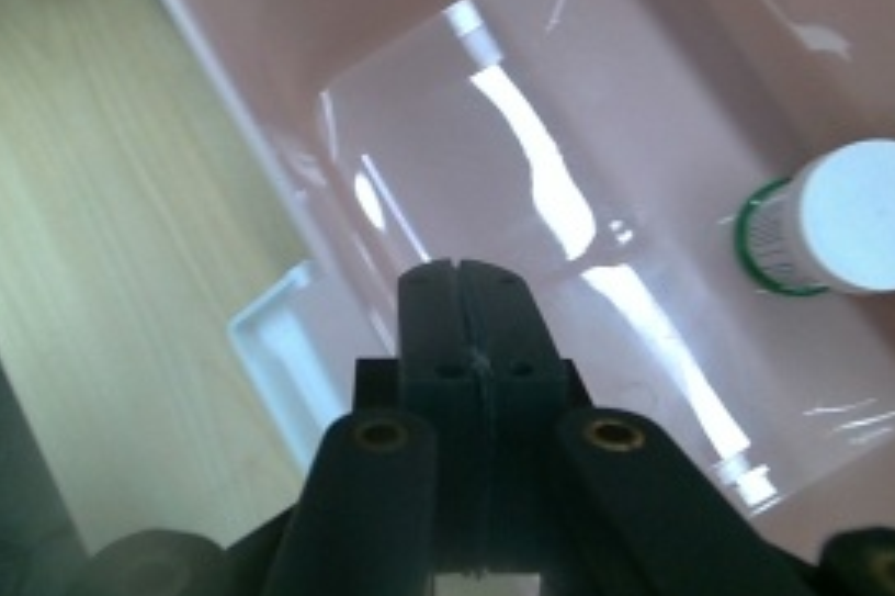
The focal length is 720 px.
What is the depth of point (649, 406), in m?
0.242
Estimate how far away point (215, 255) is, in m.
0.265
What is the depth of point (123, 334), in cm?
26.7
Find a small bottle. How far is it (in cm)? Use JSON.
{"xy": [870, 212], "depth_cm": 18.6}
